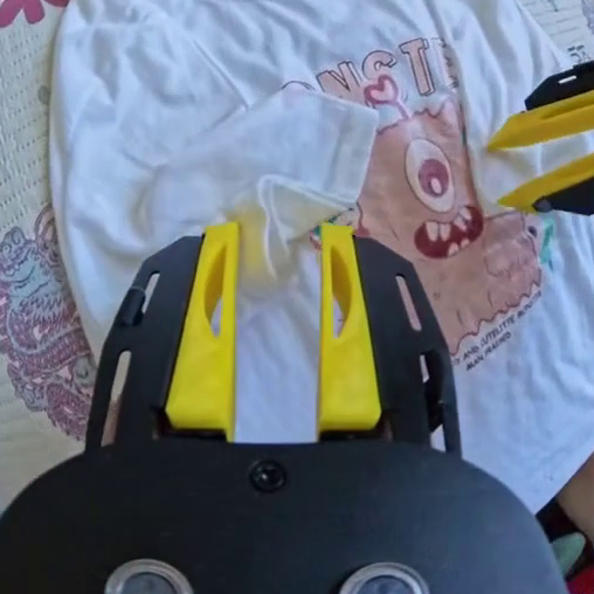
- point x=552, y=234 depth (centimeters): 20.8
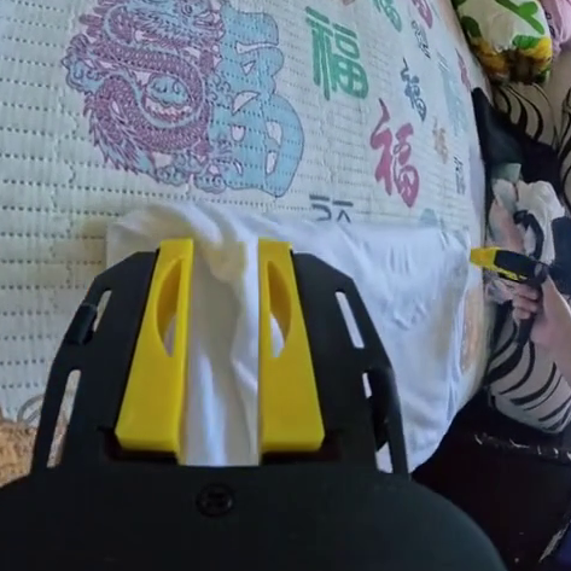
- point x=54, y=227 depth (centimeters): 13.3
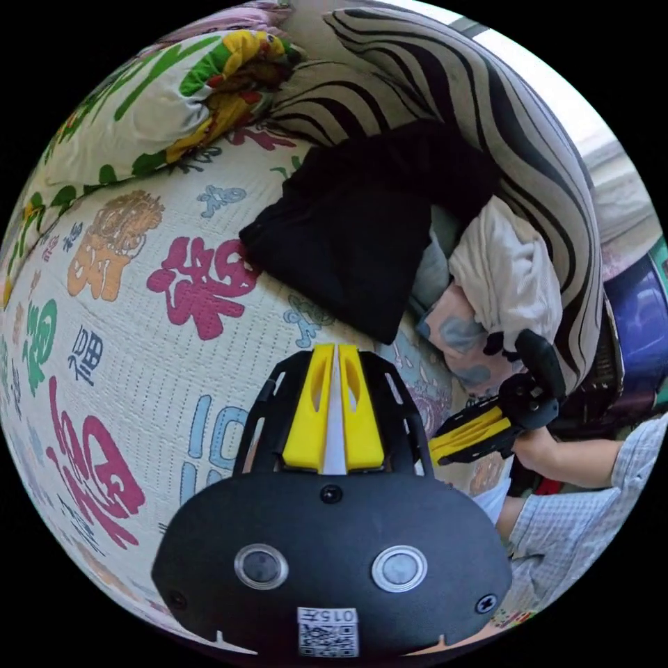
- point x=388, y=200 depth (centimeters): 17.9
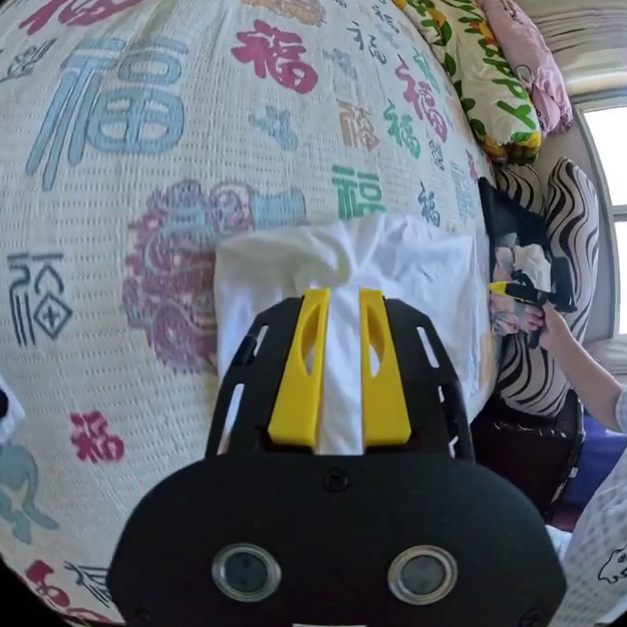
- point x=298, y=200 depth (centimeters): 21.2
